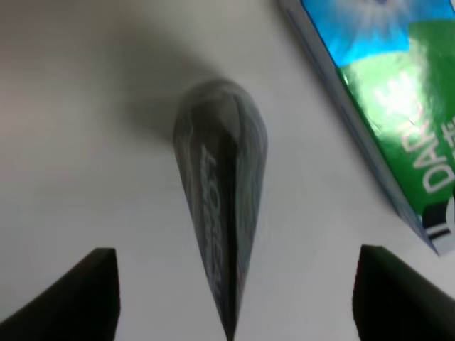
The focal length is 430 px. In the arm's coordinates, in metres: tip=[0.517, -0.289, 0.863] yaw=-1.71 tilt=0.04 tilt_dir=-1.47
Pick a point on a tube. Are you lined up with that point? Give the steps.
Tube: at (224, 205)
Going straight down, the gripper lands at: (238, 250)
Error right in the image ≈ -0.004 m
Error up in the image ≈ 0.017 m
Image right, in the arm's axes = (cos(yaw), sin(yaw)) = (cos(-1.71), sin(-1.71)) = (-0.139, -0.990)
Image up, in the arm's axes = (-sin(yaw), cos(yaw)) = (0.990, -0.139)
Move = error right × image right + error up × image up = -0.004 × (-0.139, -0.990) + 0.017 × (0.990, -0.139) = (0.017, 0.002) m
Goal = tip + move = (0.517, -0.289) + (0.017, 0.002) = (0.534, -0.287) m
Distance to move = √(0.017² + 0.002²) = 0.017 m
Lined up (within 0.02 m)? 0.017 < 0.02, so yes
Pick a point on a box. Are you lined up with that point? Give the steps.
Box: at (383, 99)
Going straight down, the gripper lands at: (238, 250)
Error right in the image ≈ 0.074 m
Error up in the image ≈ 0.030 m
Image right, in the arm's axes = (cos(yaw), sin(yaw)) = (cos(-1.71), sin(-1.71)) = (-0.139, -0.990)
Image up, in the arm's axes = (-sin(yaw), cos(yaw)) = (0.990, -0.139)
Move = error right × image right + error up × image up = 0.074 × (-0.139, -0.990) + 0.030 × (0.990, -0.139) = (0.019, -0.077) m
Goal = tip + move = (0.517, -0.289) + (0.019, -0.077) = (0.536, -0.366) m
Distance to move = √(0.019² + (-0.077)²) = 0.079 m
Lined up (within 0.02 m)? 0.079 ≥ 0.02, so no
